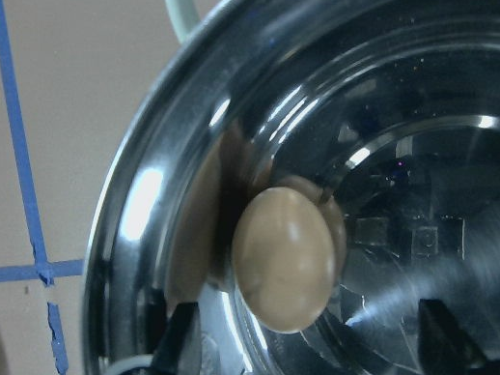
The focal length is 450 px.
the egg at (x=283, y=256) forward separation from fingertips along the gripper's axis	2.2 centimetres
